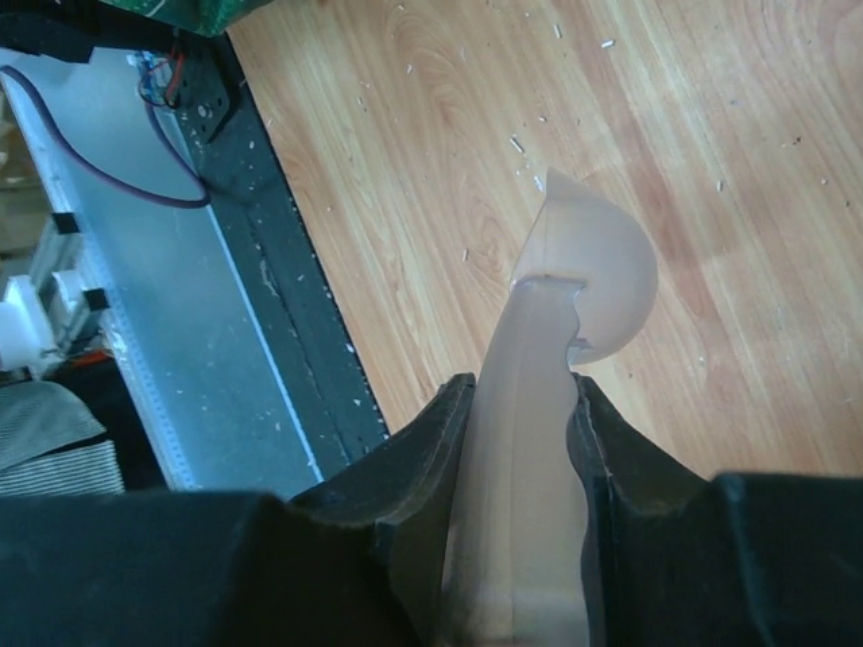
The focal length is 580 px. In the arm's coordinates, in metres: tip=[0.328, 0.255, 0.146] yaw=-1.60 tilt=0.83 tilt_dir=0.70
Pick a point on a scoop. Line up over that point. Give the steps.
Scoop: pixel (589, 256)
Spot straight below the gripper: (690, 289)
Gap right in the image ≈ 0.004 m
Gap up in the image ≈ 0.029 m
Image right, in the arm's axes = (cos(yaw), sin(yaw)) = (cos(-1.60), sin(-1.60)) = (-0.029, -1.000)
Image up, in the arm's axes = (-sin(yaw), cos(yaw)) = (1.000, -0.029)
Move = gap right × image right + gap up × image up = 0.004 × (-0.029, -1.000) + 0.029 × (1.000, -0.029) = (0.029, -0.005) m
Goal = tip + move = (0.328, 0.255) + (0.029, -0.005) = (0.357, 0.250) m
Length of the move = √(0.029² + (-0.005)²) = 0.029 m
Lined up already (within 0.02 m)? 0.029 ≥ 0.02, so no
